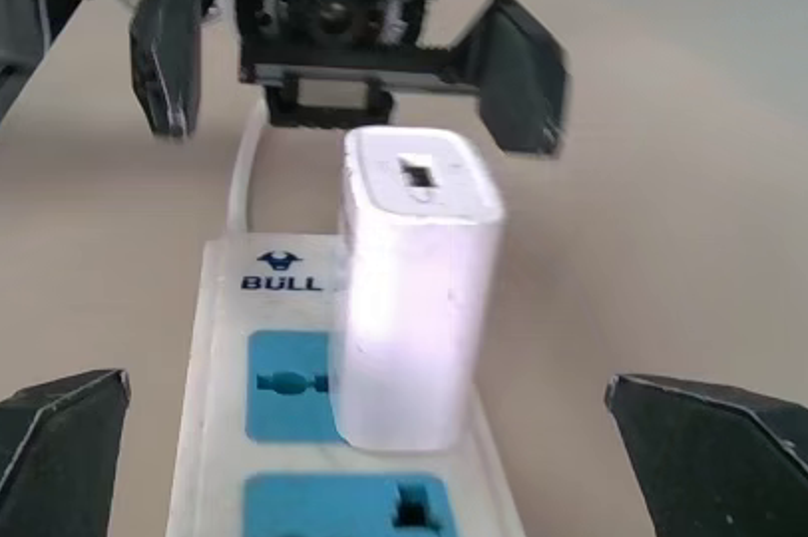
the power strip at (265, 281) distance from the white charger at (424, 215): 7.3 cm
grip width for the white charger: 2.5 cm
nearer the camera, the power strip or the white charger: The white charger
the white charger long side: 6.0 cm
